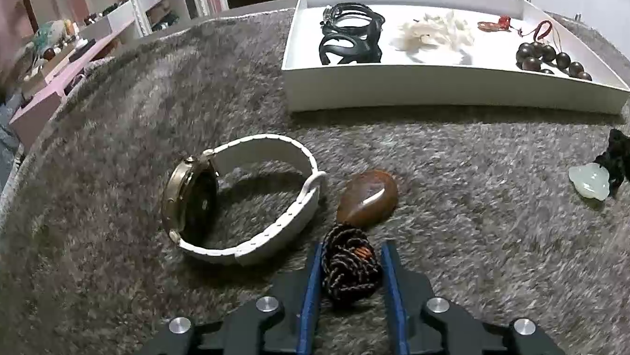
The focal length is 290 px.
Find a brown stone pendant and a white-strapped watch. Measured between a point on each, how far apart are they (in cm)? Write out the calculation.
Brown stone pendant: at (368, 197), depth ≈ 13.8 cm
White-strapped watch: at (238, 199), depth ≈ 14.7 cm
Gap across the image ≈ 6.8 cm
Depth gap = 14.7 - 13.8 = 0.9 cm
Total distance = sqrt(gap across the image^2 + depth gap^2) = sqrt(6.8^2 + 0.9^2) = 6.9 cm
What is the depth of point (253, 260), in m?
0.12
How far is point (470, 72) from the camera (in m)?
0.17
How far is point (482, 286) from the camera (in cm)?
11.4
